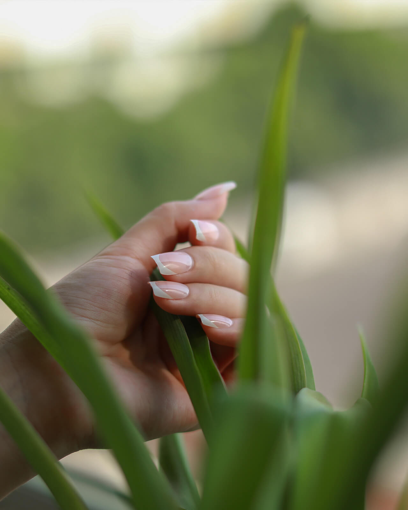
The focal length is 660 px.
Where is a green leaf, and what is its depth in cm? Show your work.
Position in the image: (269, 221)
Endpoints: (251, 379), (299, 25)
Apparent size = √((299 − 251)² + (379 − 25)²) = 357 px
Actual size ≈ 13.0 cm
Depth = focal length × actual size ÷ apparent size = 660 × 13.0 ÷ 357 = 24.0 cm
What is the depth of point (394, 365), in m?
0.188
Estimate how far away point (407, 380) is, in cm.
18.7
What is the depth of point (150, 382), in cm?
35.3
